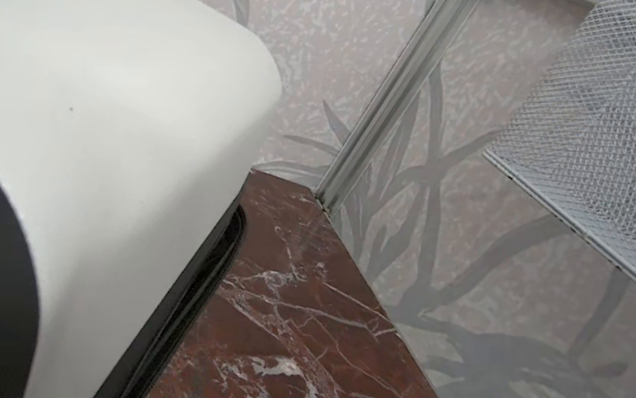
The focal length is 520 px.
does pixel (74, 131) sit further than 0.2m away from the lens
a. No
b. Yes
a.
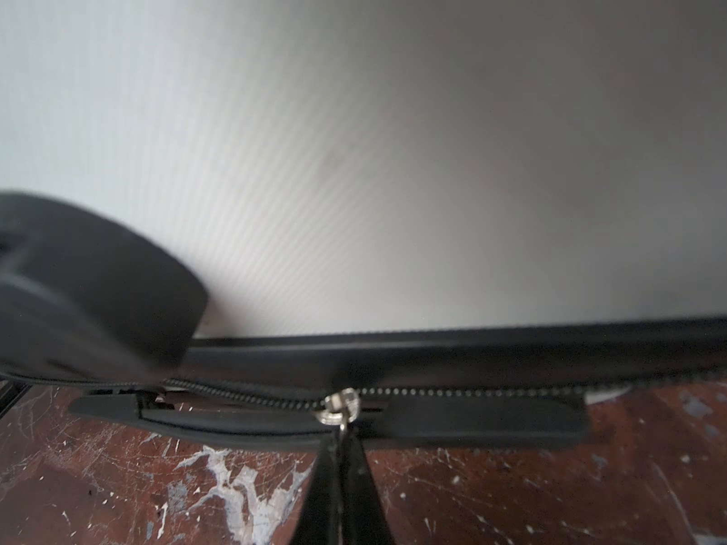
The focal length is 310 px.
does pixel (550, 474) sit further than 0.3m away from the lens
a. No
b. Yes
a.
